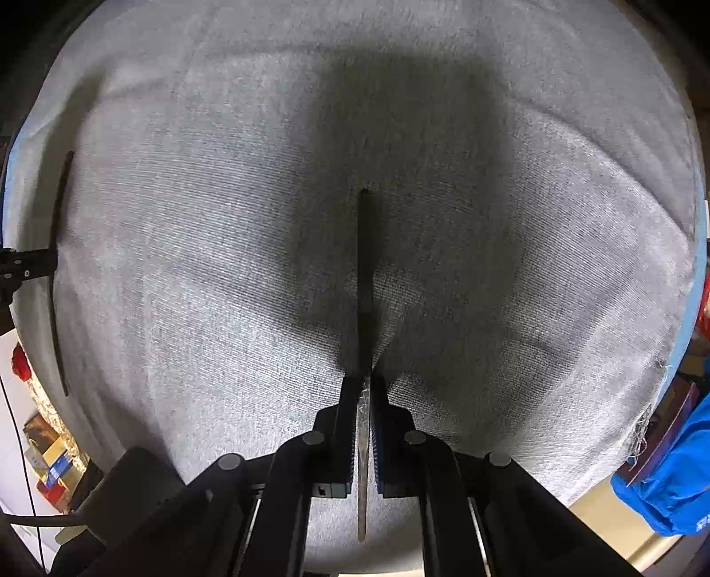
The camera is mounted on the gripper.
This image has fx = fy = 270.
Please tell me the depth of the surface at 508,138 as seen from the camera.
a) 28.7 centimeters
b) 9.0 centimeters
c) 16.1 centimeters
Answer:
b) 9.0 centimeters
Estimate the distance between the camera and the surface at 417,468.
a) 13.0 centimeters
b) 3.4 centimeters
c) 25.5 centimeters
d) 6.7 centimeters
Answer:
d) 6.7 centimeters
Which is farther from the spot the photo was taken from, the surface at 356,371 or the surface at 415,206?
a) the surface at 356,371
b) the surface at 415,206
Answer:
a) the surface at 356,371
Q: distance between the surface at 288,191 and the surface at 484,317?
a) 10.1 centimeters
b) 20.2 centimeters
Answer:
a) 10.1 centimeters
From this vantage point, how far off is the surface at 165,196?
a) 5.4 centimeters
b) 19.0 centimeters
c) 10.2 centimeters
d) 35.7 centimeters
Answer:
c) 10.2 centimeters
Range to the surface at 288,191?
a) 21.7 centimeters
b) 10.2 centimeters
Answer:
b) 10.2 centimeters
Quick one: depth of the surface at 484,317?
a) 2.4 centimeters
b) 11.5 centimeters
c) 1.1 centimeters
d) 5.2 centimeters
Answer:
b) 11.5 centimeters
